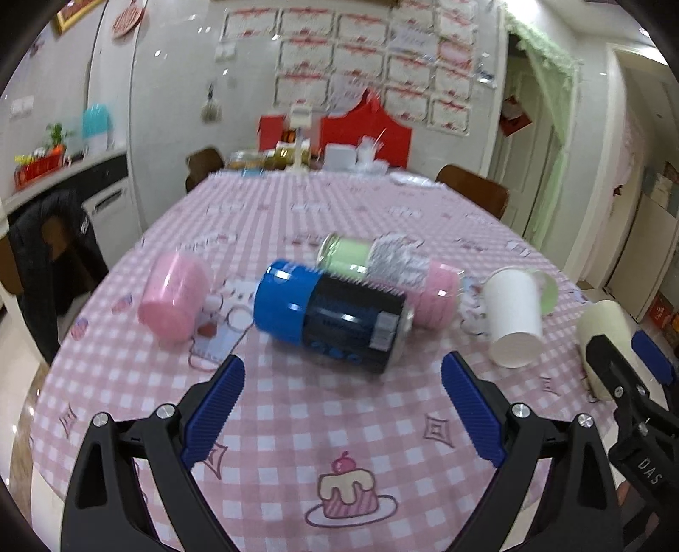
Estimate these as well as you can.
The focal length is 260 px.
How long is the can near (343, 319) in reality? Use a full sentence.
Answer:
The span of the can near (343, 319) along its longest direction is 11.0 cm.
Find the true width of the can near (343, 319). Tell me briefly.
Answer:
The can near (343, 319) has a width of 5.7 cm.
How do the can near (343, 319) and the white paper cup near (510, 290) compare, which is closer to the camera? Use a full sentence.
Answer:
In the depth comparison of the can near (343, 319) and the white paper cup near (510, 290), the closer one is the can.
